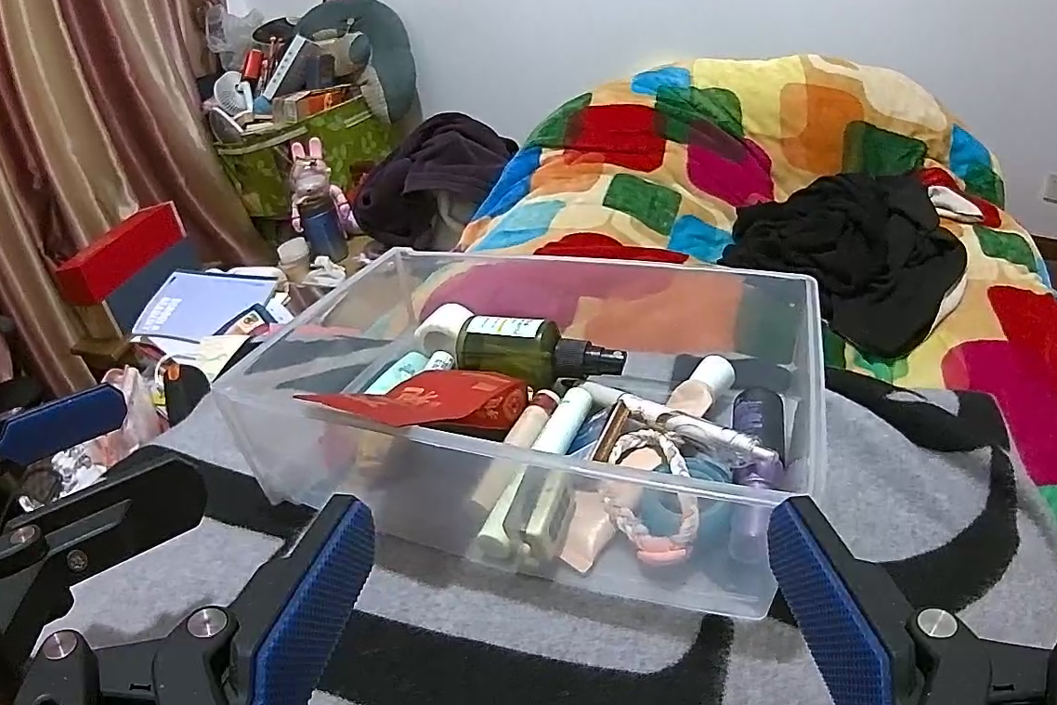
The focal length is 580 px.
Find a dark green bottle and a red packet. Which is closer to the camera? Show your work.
Dark green bottle: at (529, 348), depth: about 31.0 cm
Red packet: at (473, 398), depth: about 26.0 cm
Comparison: 26.0 < 31.0
Closer: red packet
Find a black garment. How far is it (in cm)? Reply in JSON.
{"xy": [875, 248], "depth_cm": 62.1}
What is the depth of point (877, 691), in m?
0.061
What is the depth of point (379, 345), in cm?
34.6
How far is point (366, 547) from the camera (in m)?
0.106
